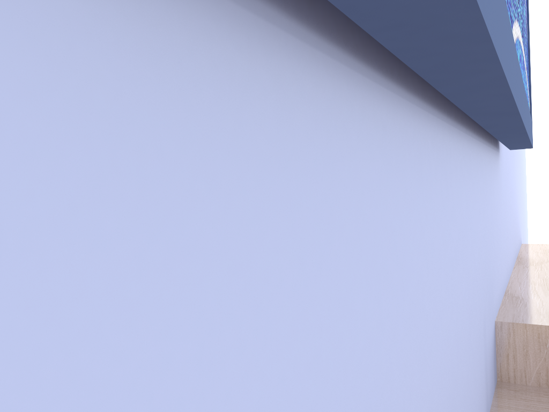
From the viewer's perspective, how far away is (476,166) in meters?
0.76

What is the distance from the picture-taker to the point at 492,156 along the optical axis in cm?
101

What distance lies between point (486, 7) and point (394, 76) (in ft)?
0.41

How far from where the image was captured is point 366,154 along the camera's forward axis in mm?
289

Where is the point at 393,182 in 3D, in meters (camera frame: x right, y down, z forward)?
(0.08, -0.02, 0.34)

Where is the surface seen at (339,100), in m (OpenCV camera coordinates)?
(0.03, -0.06, 0.25)

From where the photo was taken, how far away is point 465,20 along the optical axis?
212 mm

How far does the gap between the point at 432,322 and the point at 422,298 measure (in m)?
0.05

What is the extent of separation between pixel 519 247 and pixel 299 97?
193 cm

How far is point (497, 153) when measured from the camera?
1.10 m

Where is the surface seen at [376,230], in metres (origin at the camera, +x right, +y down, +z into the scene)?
(0.07, 0.02, 0.30)

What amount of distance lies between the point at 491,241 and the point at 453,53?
766mm

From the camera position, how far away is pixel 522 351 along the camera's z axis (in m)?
0.93

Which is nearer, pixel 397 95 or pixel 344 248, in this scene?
pixel 344 248

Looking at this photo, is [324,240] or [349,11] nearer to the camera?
[349,11]

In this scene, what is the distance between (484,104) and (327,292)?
0.31 metres

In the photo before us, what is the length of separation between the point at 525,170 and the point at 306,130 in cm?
291

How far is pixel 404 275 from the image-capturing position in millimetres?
358

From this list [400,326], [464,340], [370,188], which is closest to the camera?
[370,188]

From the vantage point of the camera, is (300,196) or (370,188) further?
(370,188)

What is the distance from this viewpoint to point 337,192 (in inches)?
9.7

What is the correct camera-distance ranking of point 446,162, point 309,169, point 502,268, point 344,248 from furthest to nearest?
point 502,268 > point 446,162 > point 344,248 > point 309,169

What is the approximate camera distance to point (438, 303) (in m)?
0.47
